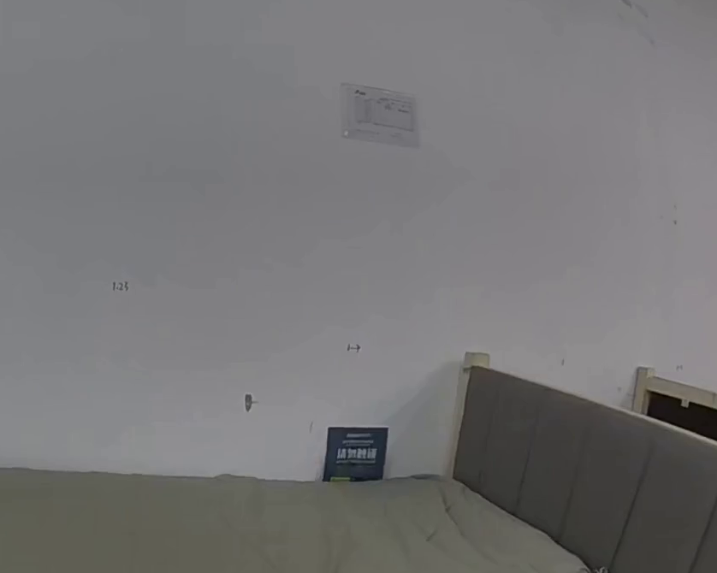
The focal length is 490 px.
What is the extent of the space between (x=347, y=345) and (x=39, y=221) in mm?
876

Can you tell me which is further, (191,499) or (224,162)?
(224,162)

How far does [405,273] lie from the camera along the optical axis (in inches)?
53.78

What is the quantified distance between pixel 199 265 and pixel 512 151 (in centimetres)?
101.6

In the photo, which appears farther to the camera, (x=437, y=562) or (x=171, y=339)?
(x=171, y=339)

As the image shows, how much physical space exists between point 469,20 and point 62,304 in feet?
4.963

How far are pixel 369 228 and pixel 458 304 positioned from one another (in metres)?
0.335

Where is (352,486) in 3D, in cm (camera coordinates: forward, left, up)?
(118.4, -0.6, -50.1)

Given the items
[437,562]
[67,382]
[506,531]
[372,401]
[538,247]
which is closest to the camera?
[437,562]

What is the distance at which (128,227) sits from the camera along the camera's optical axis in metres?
1.124

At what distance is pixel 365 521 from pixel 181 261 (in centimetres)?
76.0

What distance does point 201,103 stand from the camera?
3.926 feet

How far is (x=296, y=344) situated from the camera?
1.262 m

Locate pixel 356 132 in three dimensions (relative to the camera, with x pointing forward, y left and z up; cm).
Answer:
(133.4, -1.4, 42.3)

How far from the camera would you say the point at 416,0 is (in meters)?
1.420

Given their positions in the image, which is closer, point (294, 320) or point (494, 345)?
point (294, 320)

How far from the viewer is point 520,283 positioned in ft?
4.895

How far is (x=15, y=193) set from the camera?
1026 mm

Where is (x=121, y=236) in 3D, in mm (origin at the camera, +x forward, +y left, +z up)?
(1117, 582, 141)

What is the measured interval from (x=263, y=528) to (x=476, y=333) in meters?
0.850

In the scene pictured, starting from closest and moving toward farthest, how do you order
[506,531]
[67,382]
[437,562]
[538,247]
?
[437,562], [506,531], [67,382], [538,247]

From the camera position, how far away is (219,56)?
1.216m

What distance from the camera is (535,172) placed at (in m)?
1.526
